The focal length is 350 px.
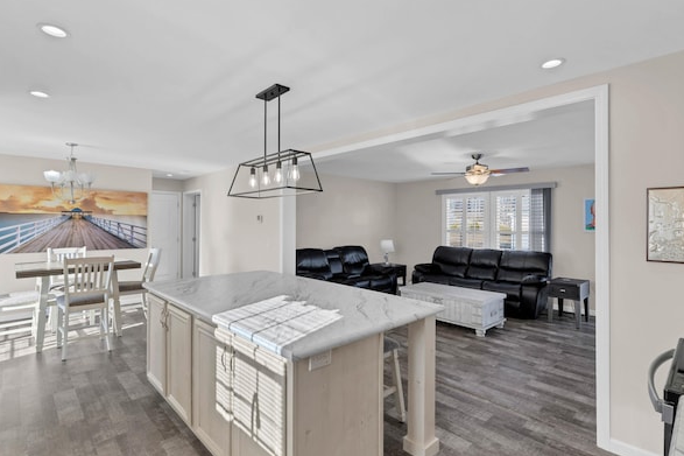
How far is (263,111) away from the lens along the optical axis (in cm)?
310

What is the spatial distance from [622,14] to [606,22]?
7 centimetres

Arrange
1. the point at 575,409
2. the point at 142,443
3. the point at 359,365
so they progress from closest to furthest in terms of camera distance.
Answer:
the point at 359,365
the point at 142,443
the point at 575,409

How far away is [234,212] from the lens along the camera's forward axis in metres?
6.21

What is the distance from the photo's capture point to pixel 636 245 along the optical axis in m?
2.18

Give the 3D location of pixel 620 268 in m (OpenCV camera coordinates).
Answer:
(1.74, 0.25, 2.24)

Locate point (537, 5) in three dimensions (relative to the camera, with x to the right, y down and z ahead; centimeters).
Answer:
(91, -103, 162)

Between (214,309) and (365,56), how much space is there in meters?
1.75

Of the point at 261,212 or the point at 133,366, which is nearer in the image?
the point at 133,366

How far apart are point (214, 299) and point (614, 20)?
2.70 m

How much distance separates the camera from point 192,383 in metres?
2.18

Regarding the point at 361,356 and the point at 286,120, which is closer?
the point at 361,356

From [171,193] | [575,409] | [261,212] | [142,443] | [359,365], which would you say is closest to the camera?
[359,365]

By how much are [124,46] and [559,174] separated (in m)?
6.58

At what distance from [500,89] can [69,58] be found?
291 cm

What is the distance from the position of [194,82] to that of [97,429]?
250 centimetres

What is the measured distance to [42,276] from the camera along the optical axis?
3.66 meters

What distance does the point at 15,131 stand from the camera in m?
3.67

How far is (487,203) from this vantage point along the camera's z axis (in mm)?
7075

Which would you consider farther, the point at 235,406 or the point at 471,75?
the point at 471,75

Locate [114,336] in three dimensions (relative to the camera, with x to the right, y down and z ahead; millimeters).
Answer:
(-2775, 1318, 4187)

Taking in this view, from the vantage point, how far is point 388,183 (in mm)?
8518

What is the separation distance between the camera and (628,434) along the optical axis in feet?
7.20
